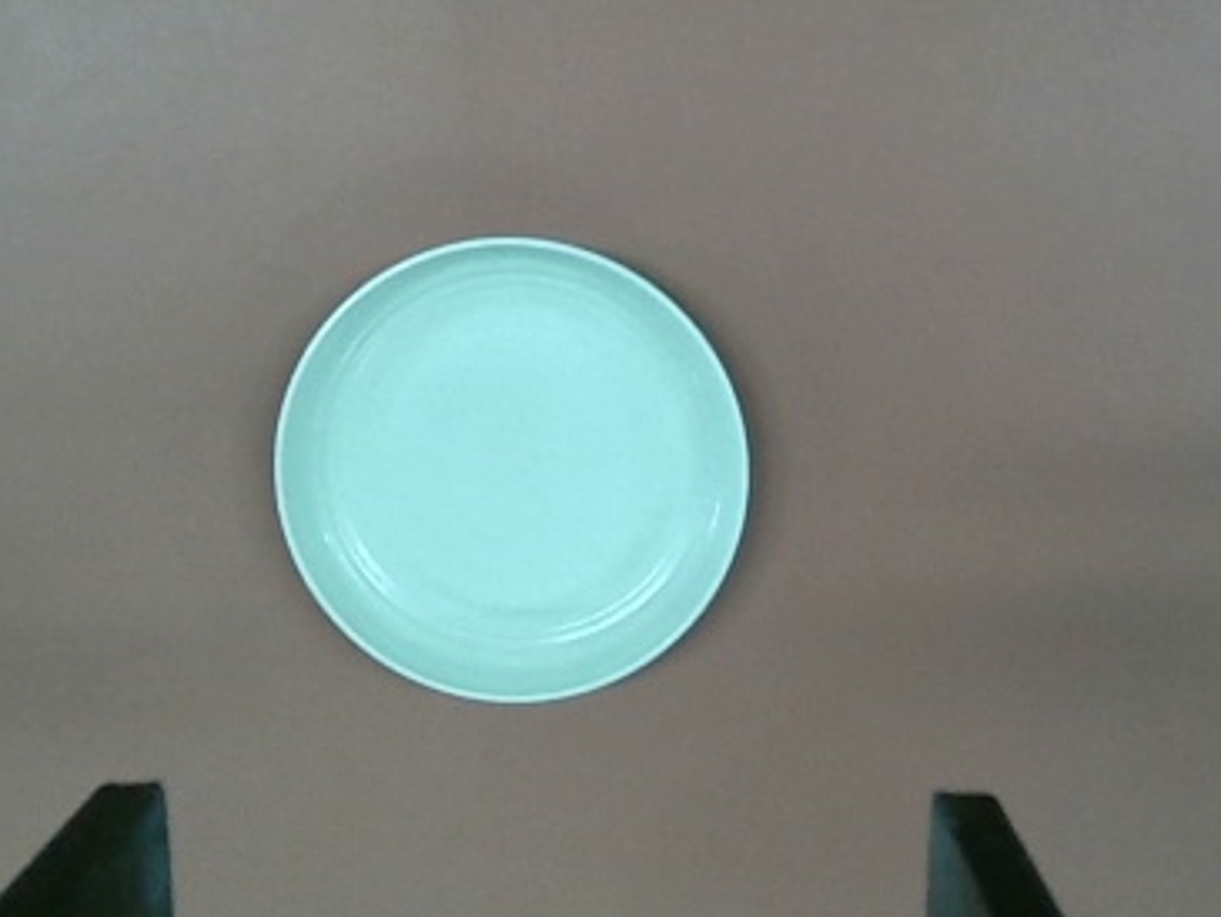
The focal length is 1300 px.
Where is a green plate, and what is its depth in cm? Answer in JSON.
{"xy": [513, 470], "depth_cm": 55.9}
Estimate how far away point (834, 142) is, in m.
0.54
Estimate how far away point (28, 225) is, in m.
0.56
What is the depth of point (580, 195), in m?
0.55
